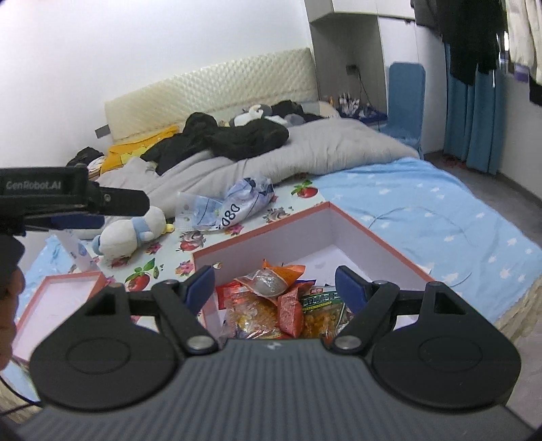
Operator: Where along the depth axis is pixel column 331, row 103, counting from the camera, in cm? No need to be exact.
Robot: 194 cm
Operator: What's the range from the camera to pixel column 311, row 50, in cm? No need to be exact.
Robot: 181 cm
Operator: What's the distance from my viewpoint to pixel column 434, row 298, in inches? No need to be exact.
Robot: 3 in
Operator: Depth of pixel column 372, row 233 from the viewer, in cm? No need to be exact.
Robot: 40 cm
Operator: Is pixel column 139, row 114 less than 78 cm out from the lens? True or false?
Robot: false
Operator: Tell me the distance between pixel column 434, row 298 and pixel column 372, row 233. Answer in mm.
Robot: 350 mm
